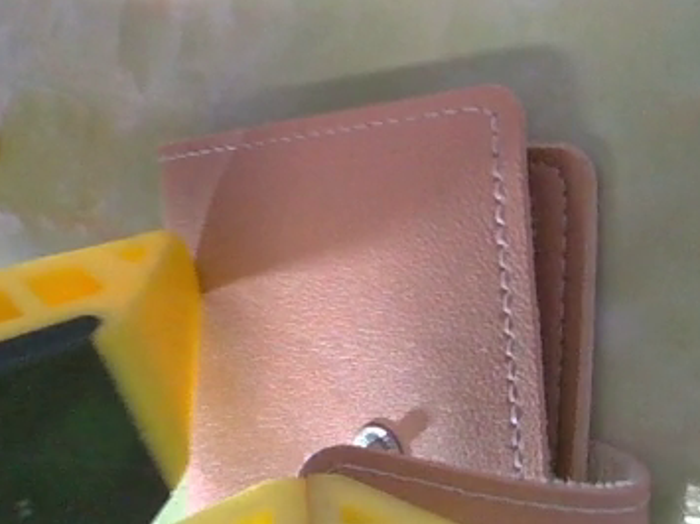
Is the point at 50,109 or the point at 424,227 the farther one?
the point at 50,109

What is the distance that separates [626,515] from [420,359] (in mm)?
33

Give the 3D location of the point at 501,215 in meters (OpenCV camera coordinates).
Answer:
(0.020, -0.006, 0.104)

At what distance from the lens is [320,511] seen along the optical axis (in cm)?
8.2

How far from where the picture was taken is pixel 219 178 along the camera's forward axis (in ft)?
0.422

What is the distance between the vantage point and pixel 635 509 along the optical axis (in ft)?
0.330

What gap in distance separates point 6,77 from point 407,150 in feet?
0.424

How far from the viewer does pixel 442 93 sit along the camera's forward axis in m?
0.107

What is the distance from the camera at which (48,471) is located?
0.102 m

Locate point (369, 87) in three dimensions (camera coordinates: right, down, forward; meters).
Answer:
(0.003, -0.028, 0.124)

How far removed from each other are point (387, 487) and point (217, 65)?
0.085 metres

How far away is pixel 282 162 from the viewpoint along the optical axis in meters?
0.122

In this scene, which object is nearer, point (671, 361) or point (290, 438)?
point (671, 361)

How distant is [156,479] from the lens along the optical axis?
118 mm

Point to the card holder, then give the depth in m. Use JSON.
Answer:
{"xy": [367, 272], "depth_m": 0.117}

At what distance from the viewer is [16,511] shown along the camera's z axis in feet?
0.329

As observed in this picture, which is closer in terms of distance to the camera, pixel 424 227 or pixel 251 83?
pixel 424 227

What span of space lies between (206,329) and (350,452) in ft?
0.163
